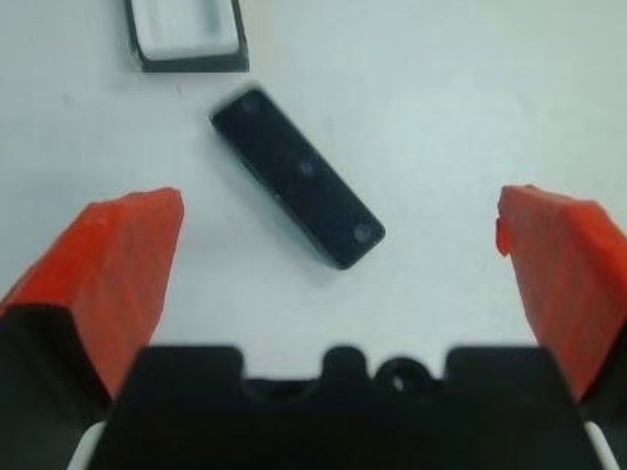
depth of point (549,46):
23.2 cm
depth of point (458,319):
20.6 cm
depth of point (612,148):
22.7 cm
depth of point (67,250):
8.4 cm
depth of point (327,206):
19.1 cm
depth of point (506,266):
21.1 cm
